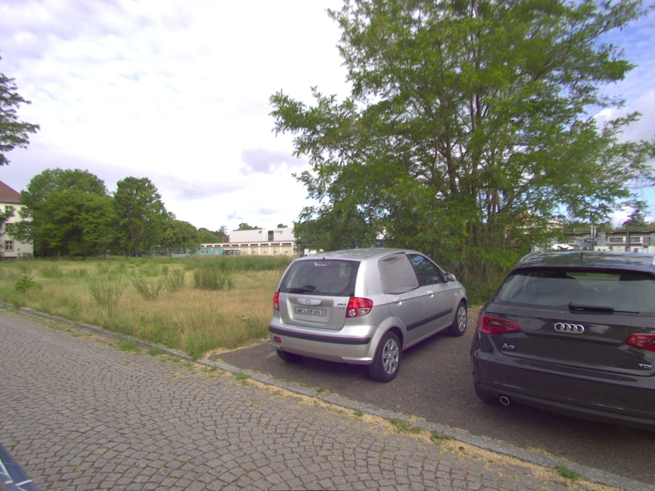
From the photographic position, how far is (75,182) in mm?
76381

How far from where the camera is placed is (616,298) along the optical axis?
2.98 metres

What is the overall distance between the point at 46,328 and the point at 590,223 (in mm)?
12826

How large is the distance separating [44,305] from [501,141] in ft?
38.1

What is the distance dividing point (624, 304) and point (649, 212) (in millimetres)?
13255

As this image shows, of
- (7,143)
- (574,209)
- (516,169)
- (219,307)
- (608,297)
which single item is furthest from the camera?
(7,143)

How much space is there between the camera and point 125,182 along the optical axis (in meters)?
54.1

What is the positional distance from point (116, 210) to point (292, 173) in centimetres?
4932

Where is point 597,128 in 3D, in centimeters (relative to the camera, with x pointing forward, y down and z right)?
(792, -215, 513)

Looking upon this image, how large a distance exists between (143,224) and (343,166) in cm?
5075

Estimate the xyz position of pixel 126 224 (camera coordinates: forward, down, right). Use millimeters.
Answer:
(55622, -2769, -27824)

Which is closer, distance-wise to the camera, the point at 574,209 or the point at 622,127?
the point at 622,127

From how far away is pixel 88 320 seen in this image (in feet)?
28.0

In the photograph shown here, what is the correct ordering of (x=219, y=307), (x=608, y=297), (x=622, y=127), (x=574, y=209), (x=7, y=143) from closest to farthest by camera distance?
(x=608, y=297)
(x=622, y=127)
(x=219, y=307)
(x=574, y=209)
(x=7, y=143)

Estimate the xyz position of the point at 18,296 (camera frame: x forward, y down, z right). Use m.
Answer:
(12.59, 1.55, -9.75)

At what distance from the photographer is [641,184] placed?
40.5ft

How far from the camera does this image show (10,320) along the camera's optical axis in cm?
897

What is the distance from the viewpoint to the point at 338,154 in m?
9.73

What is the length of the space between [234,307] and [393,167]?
499cm

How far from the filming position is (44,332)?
7574mm

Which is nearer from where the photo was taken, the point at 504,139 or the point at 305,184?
the point at 504,139

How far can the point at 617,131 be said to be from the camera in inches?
306

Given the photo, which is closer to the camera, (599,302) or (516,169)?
(599,302)
